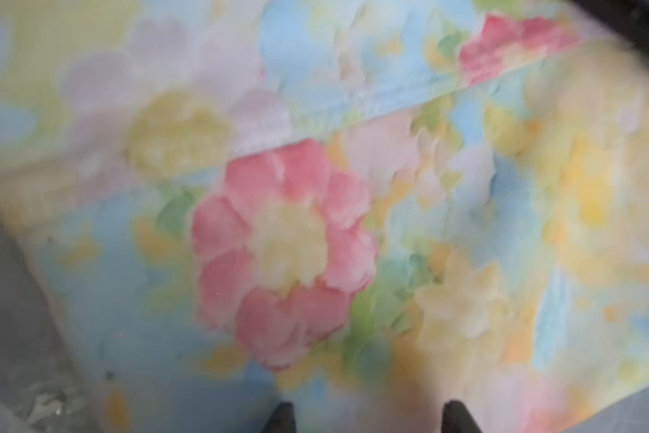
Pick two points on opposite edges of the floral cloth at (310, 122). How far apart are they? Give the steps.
True size ≈ 15.7 cm
Opposite edges: (19, 240), (580, 14)
Apparent size = √((580 − 19)² + (240 − 14)²) = 605 px
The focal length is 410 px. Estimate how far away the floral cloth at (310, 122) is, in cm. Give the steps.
Distance = focal length × true size / apparent size = 410 × 15.7 / 605 = 10.6 cm
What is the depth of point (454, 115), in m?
0.112
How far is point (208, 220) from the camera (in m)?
0.092
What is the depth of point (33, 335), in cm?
10.0
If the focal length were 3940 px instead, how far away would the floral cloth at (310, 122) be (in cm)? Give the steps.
Distance = focal length × true size / apparent size = 3940 × 15.7 / 605 = 102.2 cm
